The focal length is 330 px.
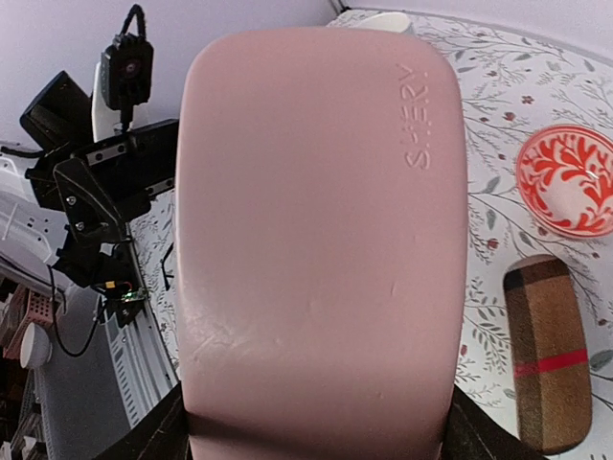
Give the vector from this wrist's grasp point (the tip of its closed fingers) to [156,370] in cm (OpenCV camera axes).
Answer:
(-21.8, 15.1, 30.9)

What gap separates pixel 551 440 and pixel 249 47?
0.28 m

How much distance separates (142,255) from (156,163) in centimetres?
36.9

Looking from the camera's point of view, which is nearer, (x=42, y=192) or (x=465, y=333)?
(x=465, y=333)

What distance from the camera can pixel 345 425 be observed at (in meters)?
0.07

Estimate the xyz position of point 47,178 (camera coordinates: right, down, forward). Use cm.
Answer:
(-28.1, -5.3, 27.2)

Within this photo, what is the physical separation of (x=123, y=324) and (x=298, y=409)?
52.5 centimetres

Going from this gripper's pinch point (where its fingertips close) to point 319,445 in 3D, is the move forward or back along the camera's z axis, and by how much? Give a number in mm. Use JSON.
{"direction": "back", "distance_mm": 21}

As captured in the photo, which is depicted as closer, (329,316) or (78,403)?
(329,316)

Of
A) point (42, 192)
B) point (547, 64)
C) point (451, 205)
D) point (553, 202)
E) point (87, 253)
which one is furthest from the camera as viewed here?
point (87, 253)

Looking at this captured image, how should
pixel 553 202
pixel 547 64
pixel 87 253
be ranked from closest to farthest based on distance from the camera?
pixel 553 202 → pixel 547 64 → pixel 87 253

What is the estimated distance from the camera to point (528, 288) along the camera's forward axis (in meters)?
0.21

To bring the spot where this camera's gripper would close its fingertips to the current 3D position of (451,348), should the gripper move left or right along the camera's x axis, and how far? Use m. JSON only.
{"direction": "right", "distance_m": 0.034}

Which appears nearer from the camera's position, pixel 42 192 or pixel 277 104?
pixel 277 104

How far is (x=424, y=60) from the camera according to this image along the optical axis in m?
0.07

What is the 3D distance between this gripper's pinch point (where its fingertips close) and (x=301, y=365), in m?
0.03

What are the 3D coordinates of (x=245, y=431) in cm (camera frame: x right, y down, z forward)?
(-1.6, 5.3, 7.3)

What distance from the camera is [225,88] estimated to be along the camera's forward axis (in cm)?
7.1

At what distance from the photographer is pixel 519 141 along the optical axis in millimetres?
303

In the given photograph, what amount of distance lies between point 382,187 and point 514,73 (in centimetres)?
42.9

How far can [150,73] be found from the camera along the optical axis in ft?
0.69

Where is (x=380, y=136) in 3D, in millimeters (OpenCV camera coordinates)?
(16, -20, 70)

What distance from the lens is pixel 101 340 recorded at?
1.643 ft

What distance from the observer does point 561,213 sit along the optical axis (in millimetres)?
237

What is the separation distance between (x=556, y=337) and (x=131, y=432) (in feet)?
0.83

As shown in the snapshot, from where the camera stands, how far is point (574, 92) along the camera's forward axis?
0.29 metres

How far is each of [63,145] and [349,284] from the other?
0.31 metres
